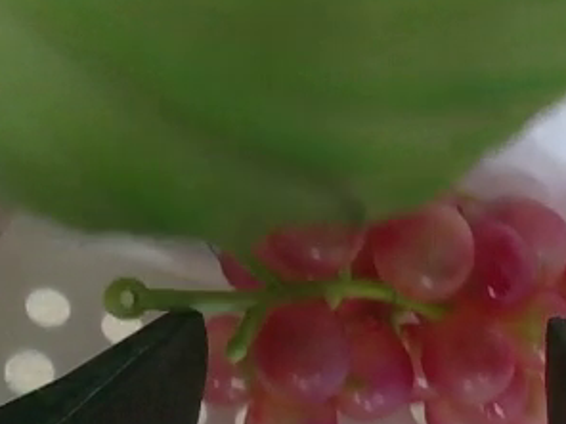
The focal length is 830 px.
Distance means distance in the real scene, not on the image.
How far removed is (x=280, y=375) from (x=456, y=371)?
34mm

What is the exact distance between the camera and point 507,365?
153mm

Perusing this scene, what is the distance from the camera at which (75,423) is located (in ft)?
0.319

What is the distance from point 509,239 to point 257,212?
7.4 centimetres

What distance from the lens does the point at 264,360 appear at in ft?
0.478

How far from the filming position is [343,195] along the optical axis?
92mm

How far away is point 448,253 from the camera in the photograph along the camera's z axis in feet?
0.469

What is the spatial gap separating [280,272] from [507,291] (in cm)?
4.3

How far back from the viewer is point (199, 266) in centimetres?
16.4

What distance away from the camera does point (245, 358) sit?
149mm

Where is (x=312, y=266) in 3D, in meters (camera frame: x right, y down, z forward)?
(0.006, 0.009, 0.143)

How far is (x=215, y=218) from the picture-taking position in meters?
0.095

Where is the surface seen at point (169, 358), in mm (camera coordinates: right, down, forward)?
(-17, 22, 130)

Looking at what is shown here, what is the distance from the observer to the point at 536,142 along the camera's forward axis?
172 millimetres

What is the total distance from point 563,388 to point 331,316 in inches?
1.68

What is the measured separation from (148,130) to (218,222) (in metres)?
0.017

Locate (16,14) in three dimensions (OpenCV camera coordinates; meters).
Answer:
(-0.023, -0.017, 0.076)
